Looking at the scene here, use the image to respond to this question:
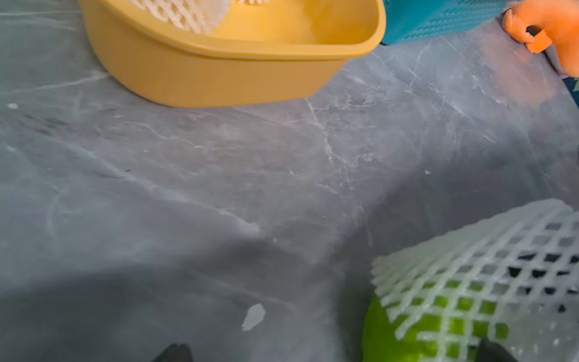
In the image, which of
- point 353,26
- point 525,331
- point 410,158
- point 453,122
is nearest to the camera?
point 525,331

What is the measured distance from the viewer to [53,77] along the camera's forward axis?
6.79 inches

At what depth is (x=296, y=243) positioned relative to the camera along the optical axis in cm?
19.0

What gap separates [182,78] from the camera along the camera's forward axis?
15.6 cm

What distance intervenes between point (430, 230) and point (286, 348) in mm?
137

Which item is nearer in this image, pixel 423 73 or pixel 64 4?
pixel 64 4

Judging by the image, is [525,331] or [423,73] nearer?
[525,331]

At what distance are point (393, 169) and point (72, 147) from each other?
193mm

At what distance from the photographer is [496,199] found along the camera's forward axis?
28.8 centimetres

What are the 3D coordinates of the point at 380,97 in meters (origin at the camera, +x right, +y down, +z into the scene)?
(0.079, -0.067, 0.270)

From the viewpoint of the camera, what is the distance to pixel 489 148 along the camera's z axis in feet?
1.04

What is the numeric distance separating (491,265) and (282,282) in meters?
0.10

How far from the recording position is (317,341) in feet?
0.57

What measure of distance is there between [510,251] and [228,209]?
138 millimetres

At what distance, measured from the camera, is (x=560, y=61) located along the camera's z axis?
488 millimetres

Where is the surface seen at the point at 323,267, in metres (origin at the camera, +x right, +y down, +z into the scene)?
(0.021, 0.047, 0.190)

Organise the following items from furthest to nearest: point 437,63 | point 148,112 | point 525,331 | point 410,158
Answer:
point 437,63 > point 410,158 > point 148,112 > point 525,331

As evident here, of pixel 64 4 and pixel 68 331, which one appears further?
pixel 64 4

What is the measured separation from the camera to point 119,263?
0.15 m

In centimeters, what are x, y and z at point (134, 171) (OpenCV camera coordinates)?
(-7.2, -0.5, 17.1)

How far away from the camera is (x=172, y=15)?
16.5 cm

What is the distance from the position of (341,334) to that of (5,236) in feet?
0.50

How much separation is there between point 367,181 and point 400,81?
11.6 cm
